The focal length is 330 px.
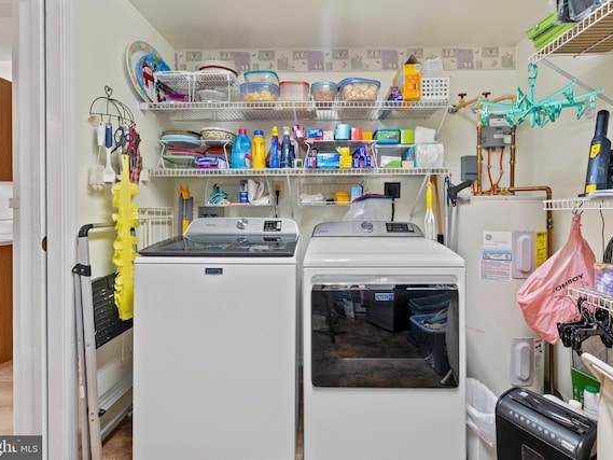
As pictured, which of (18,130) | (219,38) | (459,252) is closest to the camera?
(18,130)

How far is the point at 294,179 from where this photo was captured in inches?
93.7

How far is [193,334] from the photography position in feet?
4.91

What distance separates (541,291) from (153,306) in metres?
1.71

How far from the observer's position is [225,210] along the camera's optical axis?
8.03 ft

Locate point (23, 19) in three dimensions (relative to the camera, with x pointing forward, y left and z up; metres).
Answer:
(1.48, 1.25, 0.93)

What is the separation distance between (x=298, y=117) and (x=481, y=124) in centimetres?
118

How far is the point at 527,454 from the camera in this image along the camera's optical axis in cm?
116

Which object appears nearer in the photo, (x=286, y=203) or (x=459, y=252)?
(x=459, y=252)

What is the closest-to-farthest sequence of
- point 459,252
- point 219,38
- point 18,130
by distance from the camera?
point 18,130, point 459,252, point 219,38

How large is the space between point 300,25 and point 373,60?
0.60 m

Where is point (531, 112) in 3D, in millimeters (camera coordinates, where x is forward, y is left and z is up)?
(1516, -1044, 544)

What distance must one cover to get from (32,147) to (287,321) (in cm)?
138

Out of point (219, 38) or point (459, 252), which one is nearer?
point (459, 252)

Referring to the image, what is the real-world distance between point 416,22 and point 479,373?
6.96 ft

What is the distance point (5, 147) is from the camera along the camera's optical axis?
2.59 meters

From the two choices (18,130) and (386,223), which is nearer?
(18,130)

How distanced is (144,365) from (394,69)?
241 cm

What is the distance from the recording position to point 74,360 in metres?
1.55

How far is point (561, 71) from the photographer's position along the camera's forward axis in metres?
1.43

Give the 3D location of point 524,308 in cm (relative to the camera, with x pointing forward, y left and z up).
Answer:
(147, -98, -35)

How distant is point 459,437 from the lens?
1466 mm

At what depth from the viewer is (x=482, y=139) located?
7.43 feet
